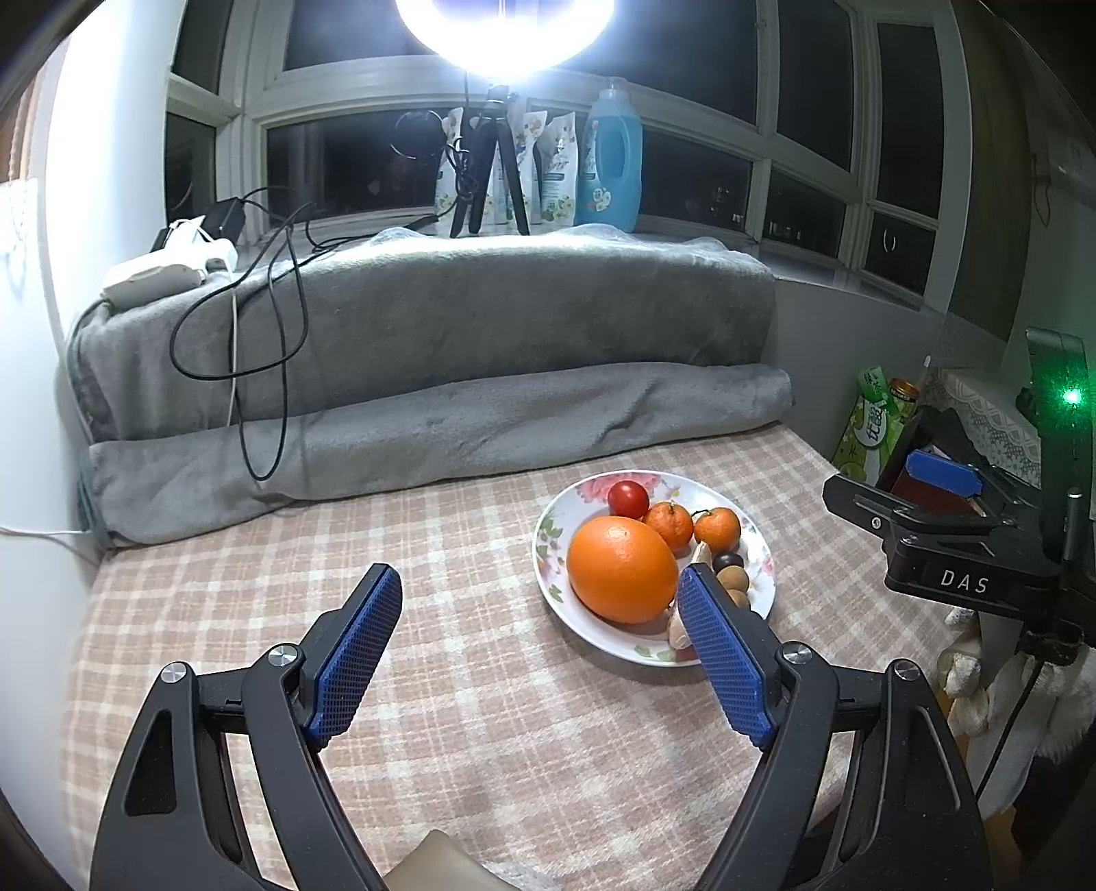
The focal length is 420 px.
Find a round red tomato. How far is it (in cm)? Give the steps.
Position in the image: (629, 499)
Edges: (607, 494), (649, 503)
Apparent size = √((649 - 607)² + (503 - 494)²) = 43 px
True size ≈ 3.3 cm
Distance = focal length × true size / apparent size = 420 × 3.3 / 43 = 32.2 cm
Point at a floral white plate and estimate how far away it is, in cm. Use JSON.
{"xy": [580, 502], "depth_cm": 32.7}
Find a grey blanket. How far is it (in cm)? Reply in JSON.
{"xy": [470, 357], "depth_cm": 38.1}
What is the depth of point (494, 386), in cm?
38.5
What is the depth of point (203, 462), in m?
0.30
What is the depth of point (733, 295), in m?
0.43
